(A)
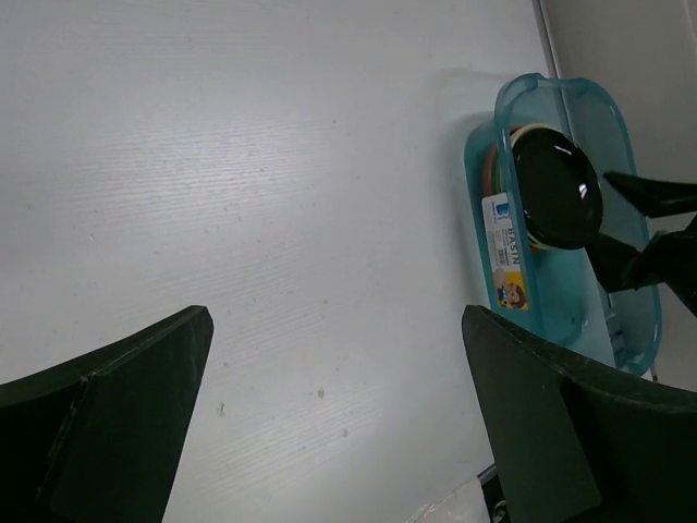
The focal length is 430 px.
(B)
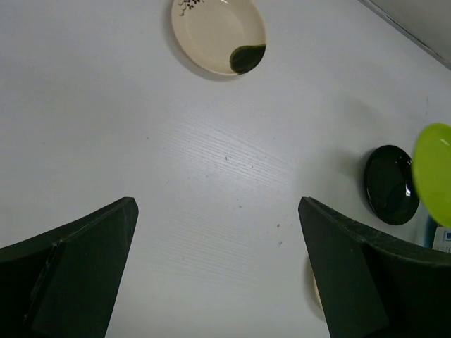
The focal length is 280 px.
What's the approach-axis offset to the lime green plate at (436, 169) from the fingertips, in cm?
16.0 cm
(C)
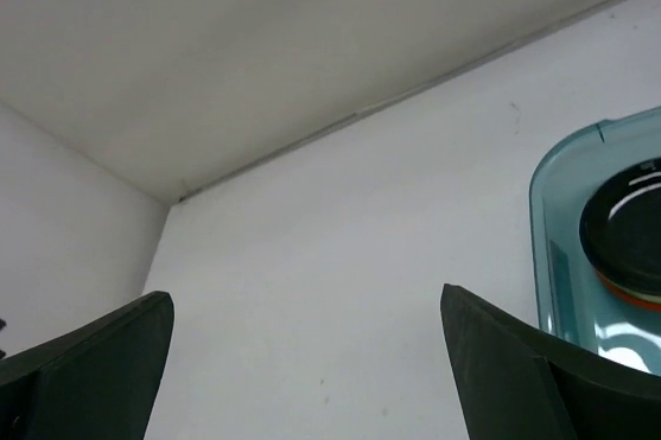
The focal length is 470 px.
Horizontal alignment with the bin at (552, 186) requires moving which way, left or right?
Right
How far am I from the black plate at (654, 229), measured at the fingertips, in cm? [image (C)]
42.0 cm
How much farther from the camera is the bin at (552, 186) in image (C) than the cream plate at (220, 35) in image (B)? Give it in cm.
7.9 cm
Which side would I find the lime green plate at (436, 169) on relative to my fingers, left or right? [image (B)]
Right
